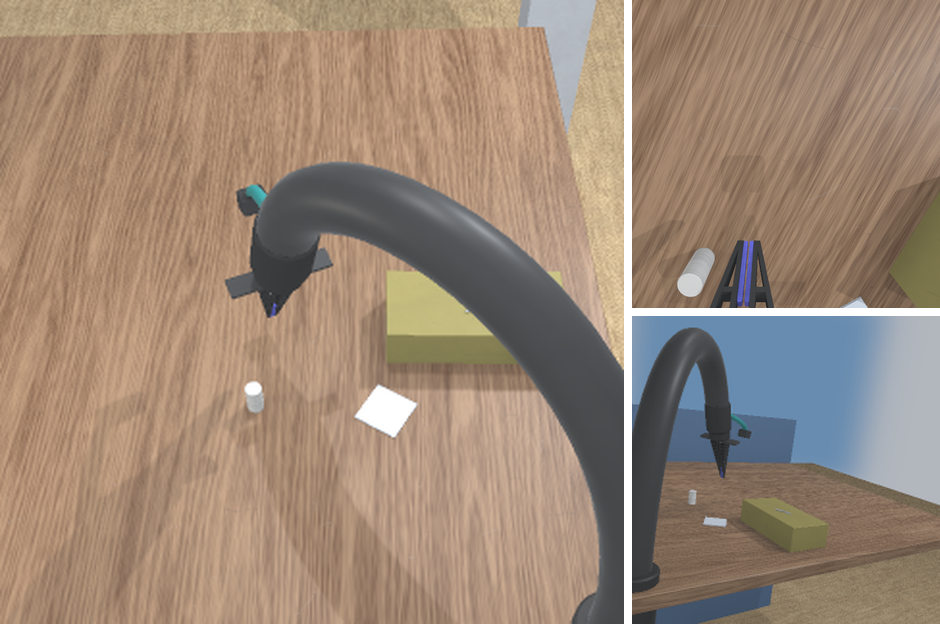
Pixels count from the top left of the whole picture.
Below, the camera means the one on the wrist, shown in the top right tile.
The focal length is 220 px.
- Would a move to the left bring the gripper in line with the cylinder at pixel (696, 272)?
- yes
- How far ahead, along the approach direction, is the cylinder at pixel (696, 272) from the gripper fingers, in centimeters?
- 2.9 cm
